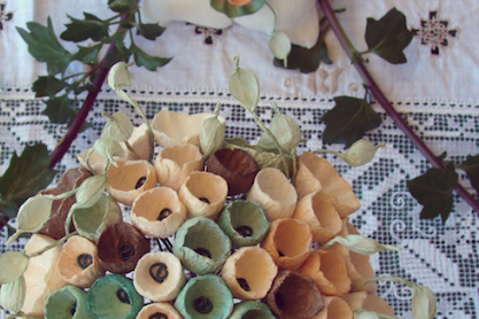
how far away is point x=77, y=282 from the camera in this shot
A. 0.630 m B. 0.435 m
B

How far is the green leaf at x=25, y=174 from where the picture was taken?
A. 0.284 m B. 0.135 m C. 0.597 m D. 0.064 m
C

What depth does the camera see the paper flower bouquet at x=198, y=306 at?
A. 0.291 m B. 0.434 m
B

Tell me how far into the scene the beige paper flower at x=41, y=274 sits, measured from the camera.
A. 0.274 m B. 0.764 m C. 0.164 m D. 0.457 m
D

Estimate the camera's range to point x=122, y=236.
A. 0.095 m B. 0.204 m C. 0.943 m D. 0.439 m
D

